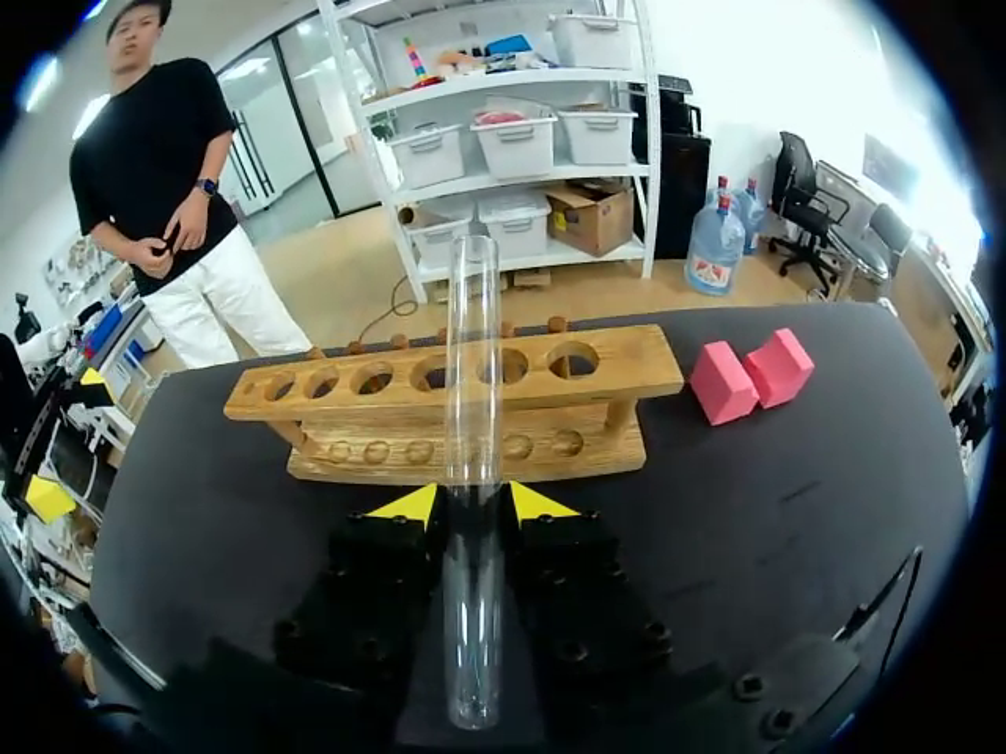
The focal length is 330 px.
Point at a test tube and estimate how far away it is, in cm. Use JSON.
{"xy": [473, 558], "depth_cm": 9.2}
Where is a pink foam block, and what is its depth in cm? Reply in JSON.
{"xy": [720, 384], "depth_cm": 16.8}
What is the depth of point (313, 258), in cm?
242.8
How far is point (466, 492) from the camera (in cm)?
10.0
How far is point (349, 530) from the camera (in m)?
0.073
